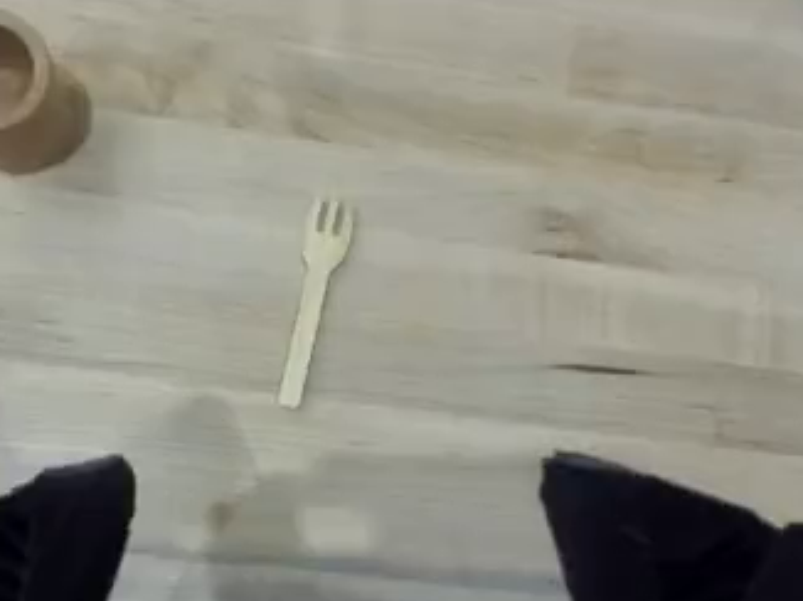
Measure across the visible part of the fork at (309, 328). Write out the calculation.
Real span ≈ 11.2 cm
Endpoints: (294, 406), (335, 198)
Apparent span = sqrt((335 - 294)^2 + (406 - 198)^2) = 212 px
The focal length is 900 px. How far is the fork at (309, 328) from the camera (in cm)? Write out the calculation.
Distance = focal length * real span / apparent span = 900 * 11.2 / 212 = 47.5 cm
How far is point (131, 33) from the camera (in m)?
0.47
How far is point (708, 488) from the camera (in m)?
0.48
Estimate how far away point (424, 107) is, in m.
0.49
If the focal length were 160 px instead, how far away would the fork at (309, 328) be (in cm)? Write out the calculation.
Distance = focal length * real span / apparent span = 160 * 11.2 / 212 = 8.5 cm
